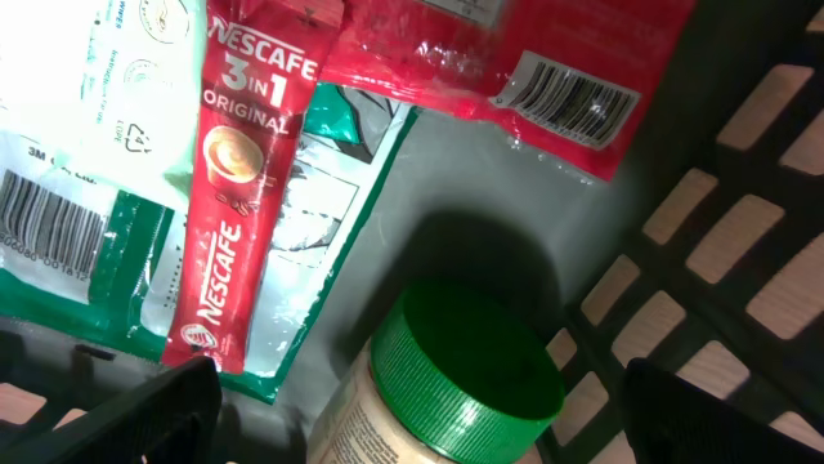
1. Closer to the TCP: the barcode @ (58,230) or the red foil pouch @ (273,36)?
red foil pouch
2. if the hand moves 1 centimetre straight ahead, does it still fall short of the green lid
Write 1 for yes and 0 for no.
1
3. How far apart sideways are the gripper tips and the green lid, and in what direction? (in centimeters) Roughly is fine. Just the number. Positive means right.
2
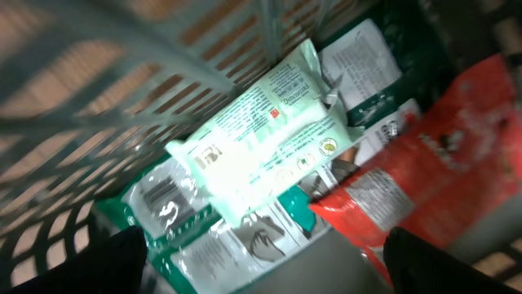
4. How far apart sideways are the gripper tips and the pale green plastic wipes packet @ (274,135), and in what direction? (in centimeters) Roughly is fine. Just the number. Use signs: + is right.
1
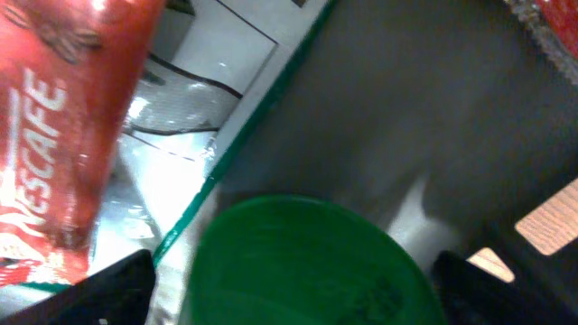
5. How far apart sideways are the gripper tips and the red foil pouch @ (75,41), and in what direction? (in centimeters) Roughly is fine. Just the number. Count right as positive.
-4
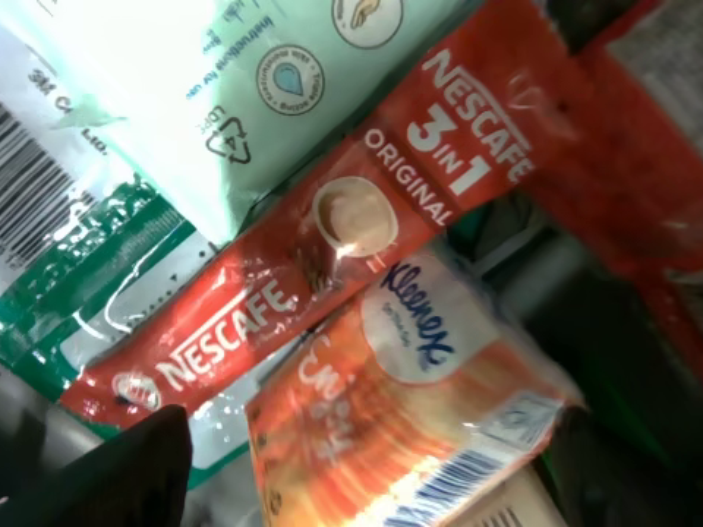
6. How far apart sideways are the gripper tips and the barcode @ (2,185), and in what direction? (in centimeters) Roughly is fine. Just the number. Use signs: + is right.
-9
